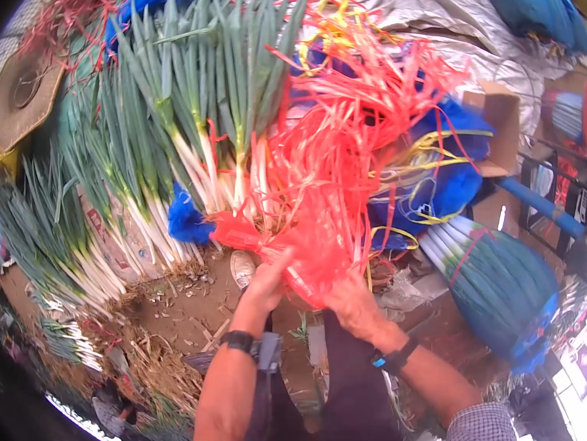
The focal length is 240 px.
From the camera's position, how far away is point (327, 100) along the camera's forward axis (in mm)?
530

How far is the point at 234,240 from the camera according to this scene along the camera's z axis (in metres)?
0.498

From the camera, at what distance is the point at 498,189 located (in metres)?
0.739

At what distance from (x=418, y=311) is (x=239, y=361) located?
1.169 m

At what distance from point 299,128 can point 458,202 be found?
0.571 metres

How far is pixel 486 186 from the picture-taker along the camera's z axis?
739 mm

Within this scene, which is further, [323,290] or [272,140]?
[272,140]

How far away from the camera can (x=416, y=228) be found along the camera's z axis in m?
0.763

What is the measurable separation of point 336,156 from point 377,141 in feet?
0.411

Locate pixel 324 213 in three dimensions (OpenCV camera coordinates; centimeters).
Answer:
(7.1, -1.6, 53.6)

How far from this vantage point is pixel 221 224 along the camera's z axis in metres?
0.484

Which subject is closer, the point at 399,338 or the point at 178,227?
the point at 399,338

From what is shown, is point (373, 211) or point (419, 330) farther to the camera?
point (419, 330)

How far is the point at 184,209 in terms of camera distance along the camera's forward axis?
0.707 metres

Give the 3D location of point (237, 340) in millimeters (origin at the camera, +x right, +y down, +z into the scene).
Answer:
(-96, 199, 354)

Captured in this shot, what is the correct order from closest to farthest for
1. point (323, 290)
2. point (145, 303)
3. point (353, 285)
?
point (353, 285)
point (323, 290)
point (145, 303)

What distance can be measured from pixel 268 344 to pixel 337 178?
1.338ft

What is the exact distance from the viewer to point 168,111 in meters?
0.533

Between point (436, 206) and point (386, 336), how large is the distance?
0.492m

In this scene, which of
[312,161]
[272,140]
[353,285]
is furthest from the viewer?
[272,140]

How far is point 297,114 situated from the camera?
0.677 m

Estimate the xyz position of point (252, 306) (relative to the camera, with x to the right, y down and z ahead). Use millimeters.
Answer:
(-76, 153, 405)

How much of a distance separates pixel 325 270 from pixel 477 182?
601mm
